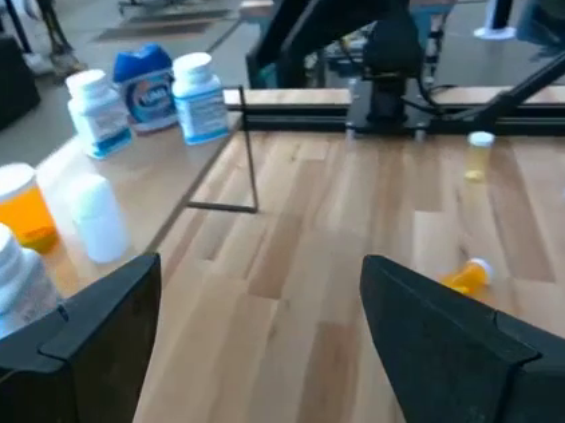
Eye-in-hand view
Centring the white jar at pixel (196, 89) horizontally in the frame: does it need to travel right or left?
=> Right
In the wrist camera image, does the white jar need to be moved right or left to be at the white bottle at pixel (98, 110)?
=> Left
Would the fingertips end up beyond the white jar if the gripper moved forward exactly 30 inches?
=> Yep
